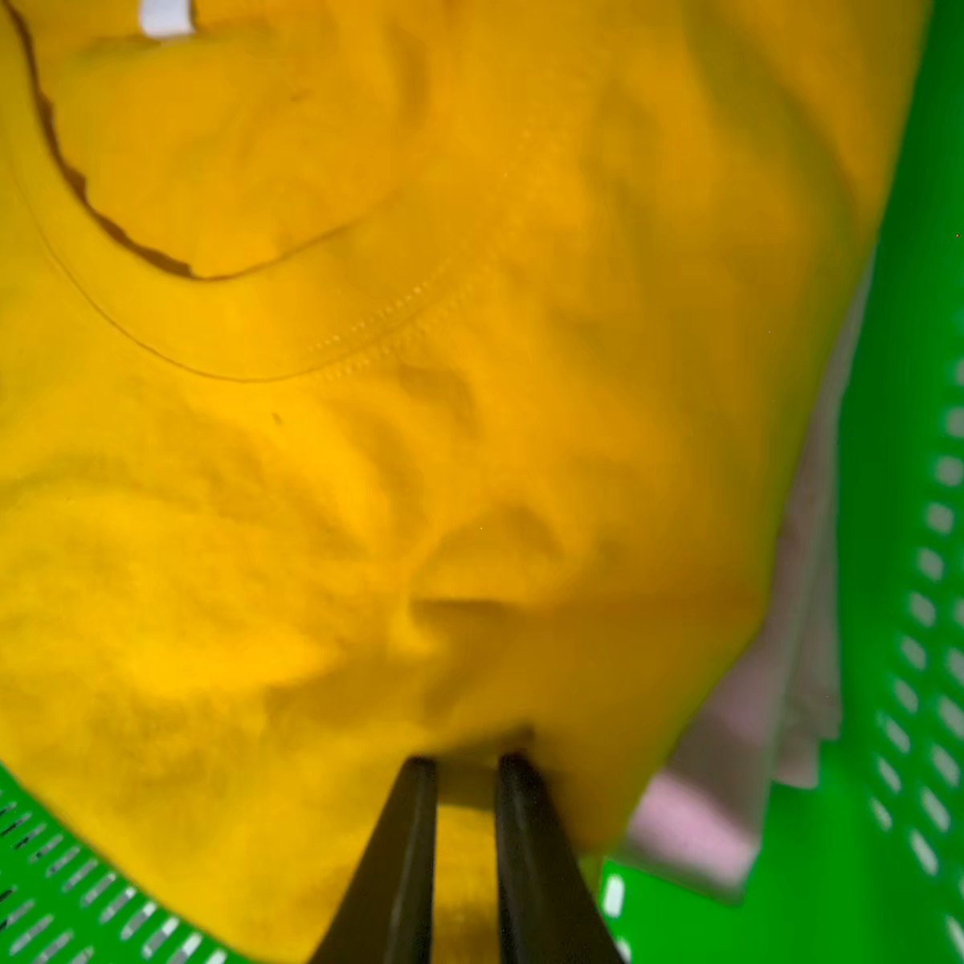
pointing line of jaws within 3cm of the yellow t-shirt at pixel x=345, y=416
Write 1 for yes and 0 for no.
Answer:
0
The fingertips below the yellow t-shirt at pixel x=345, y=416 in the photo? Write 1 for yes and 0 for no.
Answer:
1.
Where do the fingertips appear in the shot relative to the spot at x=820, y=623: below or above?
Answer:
Below.
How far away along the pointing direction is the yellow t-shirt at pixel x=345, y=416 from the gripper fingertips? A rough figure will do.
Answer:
Approximately 3cm.
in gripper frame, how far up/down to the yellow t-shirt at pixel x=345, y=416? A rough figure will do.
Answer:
Up 5cm.
